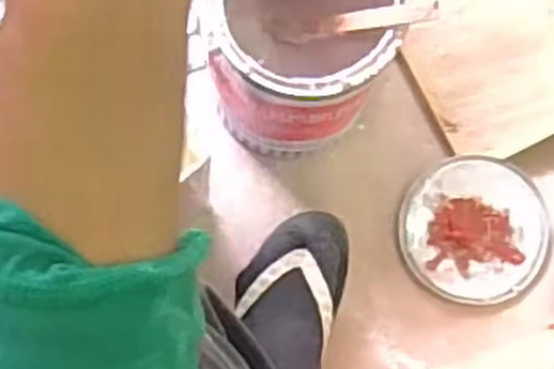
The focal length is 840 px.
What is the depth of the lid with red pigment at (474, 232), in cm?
87.9
